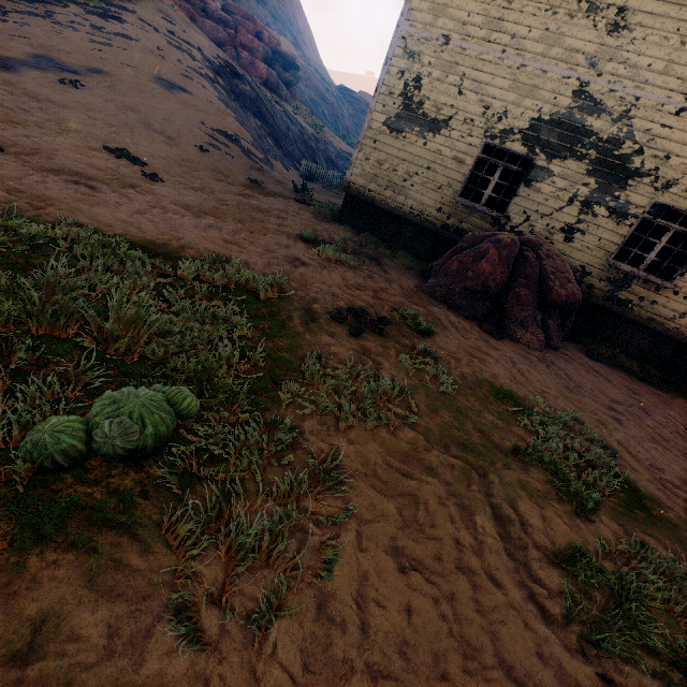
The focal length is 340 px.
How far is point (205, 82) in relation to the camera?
640 inches

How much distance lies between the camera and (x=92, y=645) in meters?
1.09

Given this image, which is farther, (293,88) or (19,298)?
(293,88)

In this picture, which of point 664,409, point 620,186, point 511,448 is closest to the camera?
point 511,448

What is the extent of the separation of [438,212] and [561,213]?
9.82ft

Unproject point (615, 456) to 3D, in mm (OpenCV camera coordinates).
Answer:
(2830, 1178, 3572)

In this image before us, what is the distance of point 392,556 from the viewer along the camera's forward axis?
1.76 metres

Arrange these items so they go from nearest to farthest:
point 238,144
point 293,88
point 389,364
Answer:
1. point 389,364
2. point 238,144
3. point 293,88

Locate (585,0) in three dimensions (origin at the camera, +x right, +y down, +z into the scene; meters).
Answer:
(5.14, -7.29, 7.30)

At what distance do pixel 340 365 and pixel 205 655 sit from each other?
7.12 feet

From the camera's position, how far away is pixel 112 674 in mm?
1058

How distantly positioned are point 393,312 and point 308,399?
2.84 meters

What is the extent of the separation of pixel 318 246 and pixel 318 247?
344 mm

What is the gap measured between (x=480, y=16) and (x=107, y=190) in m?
9.17

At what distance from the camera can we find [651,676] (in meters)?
1.69

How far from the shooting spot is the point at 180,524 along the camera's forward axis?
4.73 feet

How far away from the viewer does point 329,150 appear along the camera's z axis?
3052 centimetres

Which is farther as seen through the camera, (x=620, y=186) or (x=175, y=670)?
(x=620, y=186)

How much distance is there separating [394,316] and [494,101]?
7148 mm

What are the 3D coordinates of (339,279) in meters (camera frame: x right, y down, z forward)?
(-0.06, -1.04, 5.61)

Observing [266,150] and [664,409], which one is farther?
[266,150]

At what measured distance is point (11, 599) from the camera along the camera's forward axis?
1113 millimetres

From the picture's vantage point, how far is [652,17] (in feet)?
22.8
